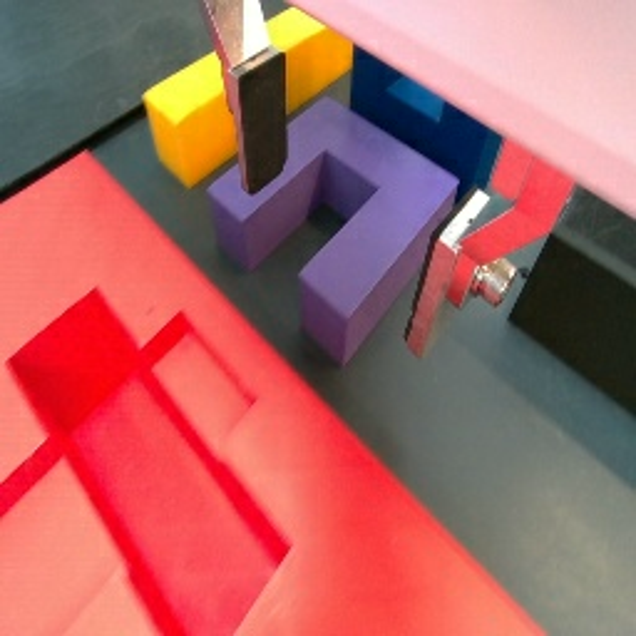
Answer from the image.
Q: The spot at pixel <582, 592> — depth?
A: Around 14.8 cm.
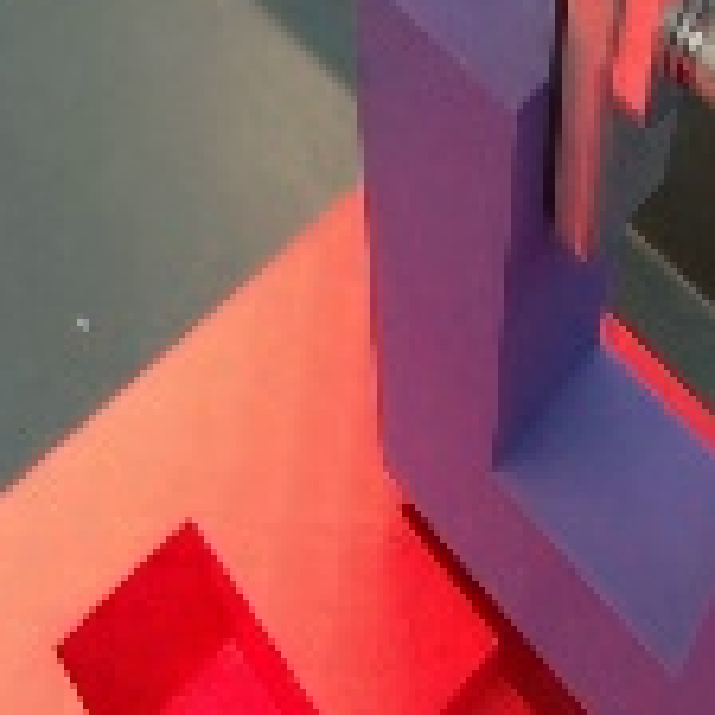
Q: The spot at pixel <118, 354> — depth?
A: Around 31.5 cm.
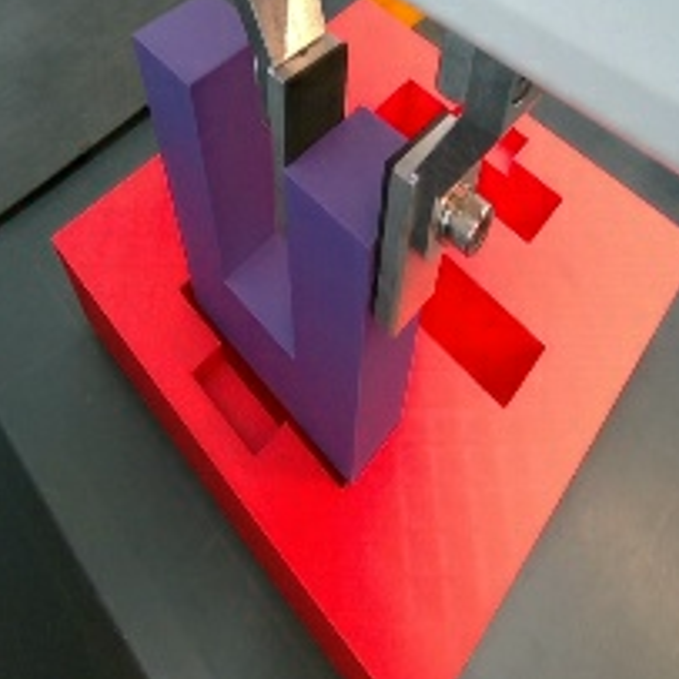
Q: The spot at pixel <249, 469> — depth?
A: Around 20.4 cm.
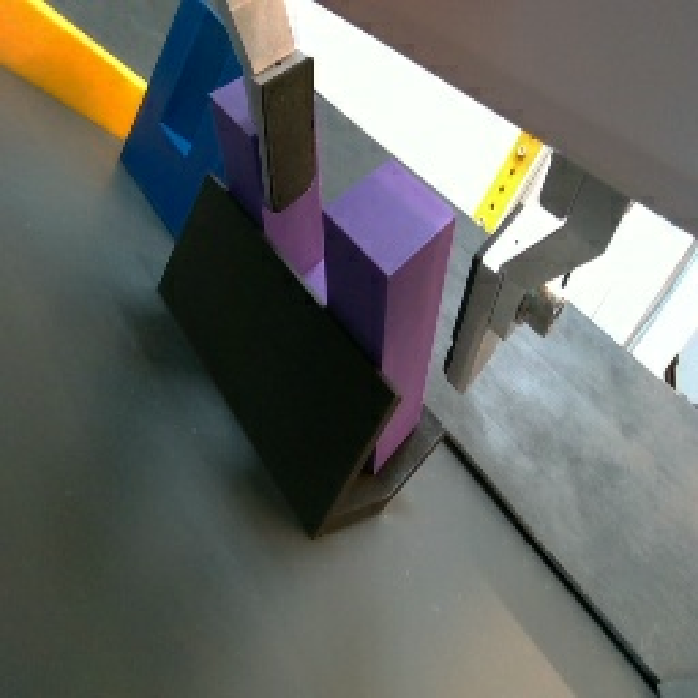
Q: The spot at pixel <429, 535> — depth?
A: Around 21.5 cm.
